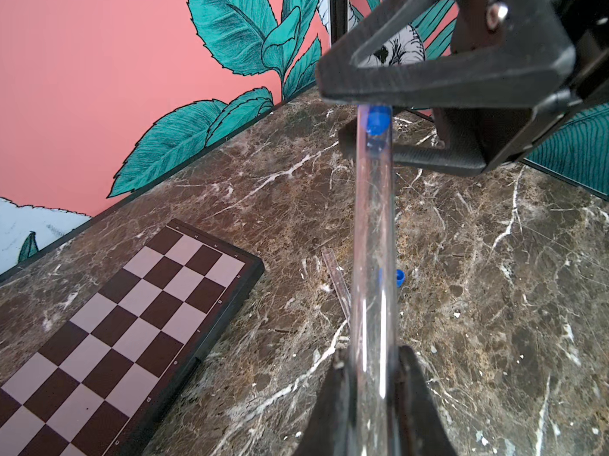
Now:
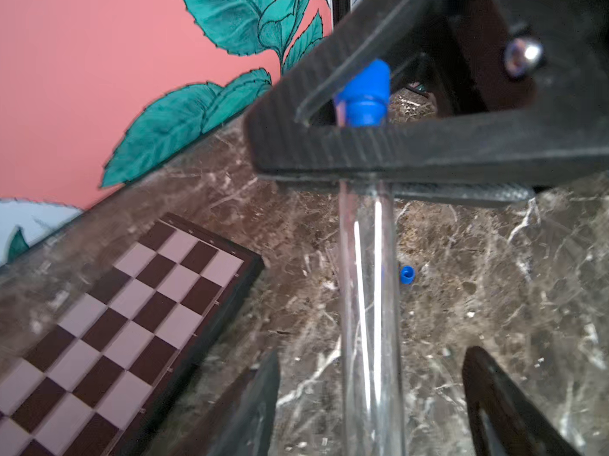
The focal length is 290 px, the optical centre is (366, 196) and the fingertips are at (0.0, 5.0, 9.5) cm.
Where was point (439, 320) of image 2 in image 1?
[427, 320]
